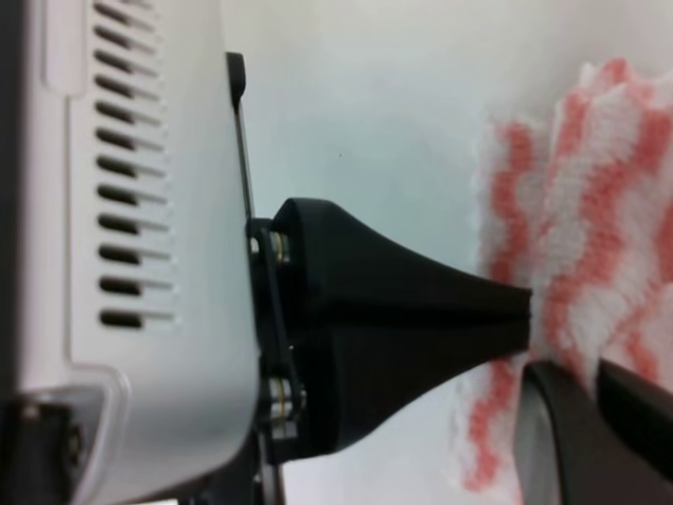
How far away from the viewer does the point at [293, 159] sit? 23.7 centimeters
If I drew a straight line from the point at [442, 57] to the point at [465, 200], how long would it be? 4.8 centimeters
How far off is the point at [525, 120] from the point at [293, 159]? 8.5 centimeters
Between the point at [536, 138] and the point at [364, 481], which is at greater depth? the point at [364, 481]
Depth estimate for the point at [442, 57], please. 20.9 centimeters
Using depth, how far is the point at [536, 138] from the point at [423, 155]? 3.8 centimeters
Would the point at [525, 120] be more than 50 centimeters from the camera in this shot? no
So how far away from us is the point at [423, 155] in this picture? 21.1 centimeters
